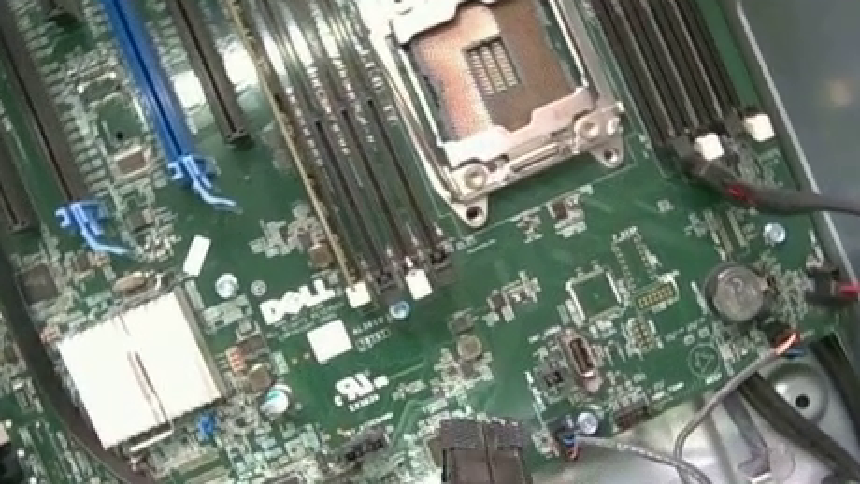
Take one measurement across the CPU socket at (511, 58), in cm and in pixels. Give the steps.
Physical size ≈ 7.6 cm
Edge pixels: (399, 108), (584, 27)
Apparent size = sqrt((584 - 399)^2 + (108 - 27)^2) = 202 px
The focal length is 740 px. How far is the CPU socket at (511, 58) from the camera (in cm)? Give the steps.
Depth = focal length * physical size / apparent size = 740 * 7.6 / 202 = 27.8 cm
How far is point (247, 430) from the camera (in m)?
0.27
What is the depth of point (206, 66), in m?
0.26
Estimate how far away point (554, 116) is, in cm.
27.1
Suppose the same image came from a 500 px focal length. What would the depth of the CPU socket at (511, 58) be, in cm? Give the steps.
Depth = focal length * physical size / apparent size = 500 * 7.6 / 202 = 18.8 cm
